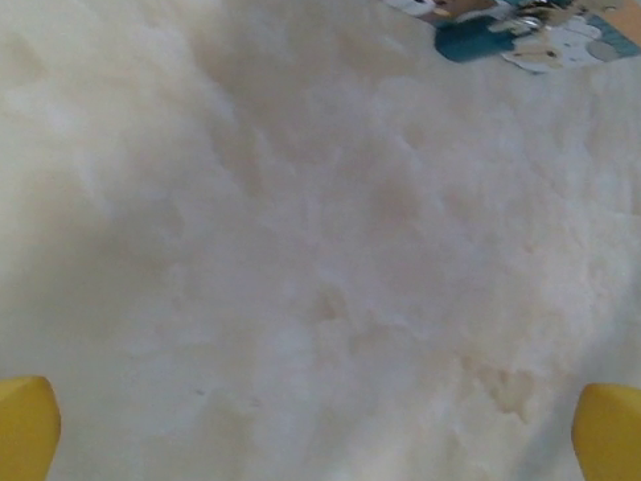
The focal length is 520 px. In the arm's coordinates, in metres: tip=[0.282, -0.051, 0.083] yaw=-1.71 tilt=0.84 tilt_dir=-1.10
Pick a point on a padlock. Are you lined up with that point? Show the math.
Padlock: at (473, 38)
Going straight down, the gripper lands at: (145, 335)
Error right in the picture ≈ 0.131 m
Error up in the picture ≈ 0.106 m
Picture right, in the arm's axes = (cos(yaw), sin(yaw)) = (cos(-1.71), sin(-1.71)) = (-0.139, -0.990)
Picture up, in the arm's axes = (-sin(yaw), cos(yaw)) = (0.990, -0.139)
Move = error right × picture right + error up × picture up = 0.131 × (-0.139, -0.990) + 0.106 × (0.990, -0.139) = (0.087, -0.144) m
Goal = tip + move = (0.282, -0.051) + (0.087, -0.144) = (0.369, -0.195) m
Length of the move = √(0.087² + (-0.144)²) = 0.168 m
Lined up (within 0.02 m)? 0.168 ≥ 0.02, so no
